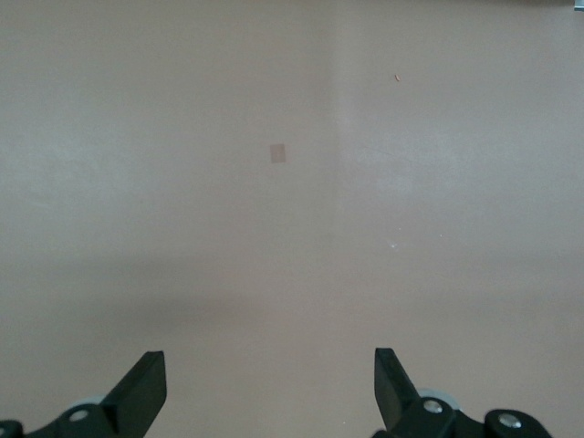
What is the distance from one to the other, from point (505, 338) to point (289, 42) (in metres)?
0.618

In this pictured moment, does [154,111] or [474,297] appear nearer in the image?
[154,111]

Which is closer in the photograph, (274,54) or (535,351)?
(274,54)

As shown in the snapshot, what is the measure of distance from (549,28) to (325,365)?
671mm

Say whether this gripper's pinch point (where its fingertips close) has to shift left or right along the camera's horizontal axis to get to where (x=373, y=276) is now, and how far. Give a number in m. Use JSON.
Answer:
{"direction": "right", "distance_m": 0.143}

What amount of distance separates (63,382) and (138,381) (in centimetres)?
60.6

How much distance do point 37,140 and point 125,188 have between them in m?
0.155

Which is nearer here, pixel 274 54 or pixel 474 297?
pixel 274 54

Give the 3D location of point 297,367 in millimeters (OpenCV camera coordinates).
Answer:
(4, 246, 601)

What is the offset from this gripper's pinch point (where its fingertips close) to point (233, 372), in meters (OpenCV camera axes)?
(-0.094, 0.192, 0.434)

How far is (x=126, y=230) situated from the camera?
574 mm

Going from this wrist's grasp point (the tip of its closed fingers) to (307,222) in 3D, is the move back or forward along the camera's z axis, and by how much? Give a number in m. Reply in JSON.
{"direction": "forward", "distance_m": 0.419}

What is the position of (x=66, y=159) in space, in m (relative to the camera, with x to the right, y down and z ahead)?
(-0.367, -0.102, 0.562)

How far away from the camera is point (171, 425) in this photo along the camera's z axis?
60.0 cm

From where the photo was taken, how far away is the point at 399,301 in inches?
23.56

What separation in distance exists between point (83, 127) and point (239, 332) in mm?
418

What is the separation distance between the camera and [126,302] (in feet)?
1.910

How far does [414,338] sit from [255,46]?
21.64 inches

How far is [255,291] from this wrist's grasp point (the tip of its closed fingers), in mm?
431

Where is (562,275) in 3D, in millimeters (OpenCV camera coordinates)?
(462, 90, 605)

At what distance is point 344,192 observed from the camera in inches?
22.92

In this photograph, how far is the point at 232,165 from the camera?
22.54 inches

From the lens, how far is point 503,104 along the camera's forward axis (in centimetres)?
58.1

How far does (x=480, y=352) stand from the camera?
610 mm

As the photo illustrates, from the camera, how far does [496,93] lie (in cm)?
57.9
